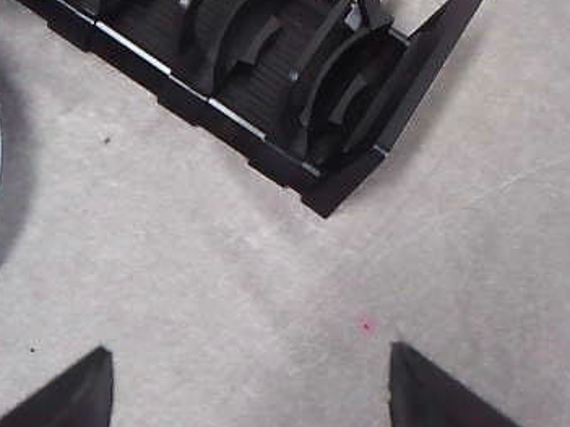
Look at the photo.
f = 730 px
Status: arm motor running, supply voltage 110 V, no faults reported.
### Would you say the spot at pixel 349,356 sits under 0.8 m away from the camera?
Yes

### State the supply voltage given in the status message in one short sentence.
The supply voltage is 110 V.

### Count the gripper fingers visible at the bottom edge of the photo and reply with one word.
Two

### Which is nearer to the camera, would you say: the spot at pixel 117,96 or the spot at pixel 41,377?
The spot at pixel 41,377

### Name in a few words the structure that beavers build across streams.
A dam

### Along the viewing direction, how far away is the spot at pixel 522,155?
0.429 m

### Quick one: depth of the grey table at 530,296?
0.399 m

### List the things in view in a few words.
Black rack, pale surface, gripper fingers, part of a rounded object

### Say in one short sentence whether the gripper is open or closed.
The gripper is open.

